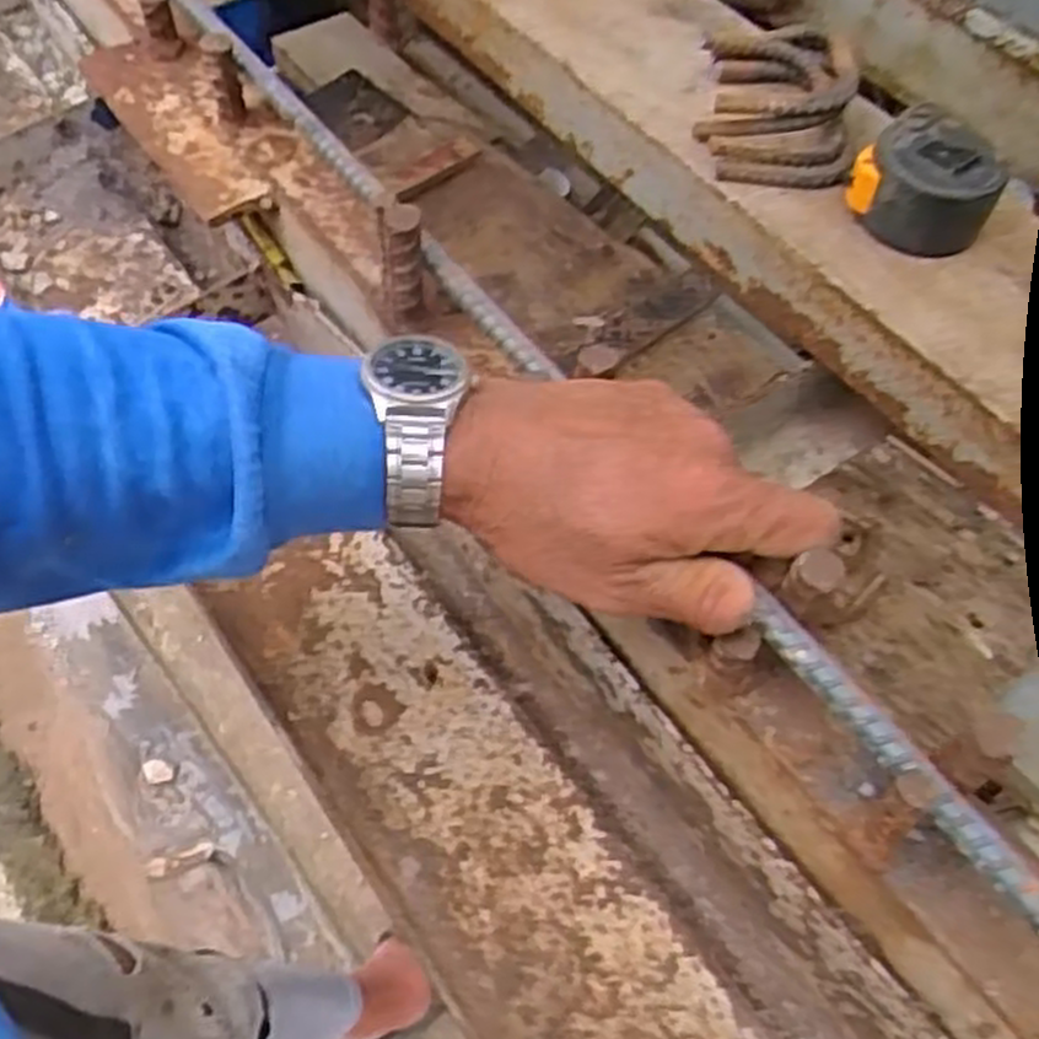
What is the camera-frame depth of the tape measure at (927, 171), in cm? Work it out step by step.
Edge pixels: (858, 154), (982, 229)
Actual span across the line of sight ≈ 7.5 cm
Apparent span = √((982 − 858)² + (229 − 154)²) = 145 px
Focal length ≈ 990 px
Depth = focal length × actual span ÷ apparent span = 990 × 7.5 ÷ 145 = 51.2 cm
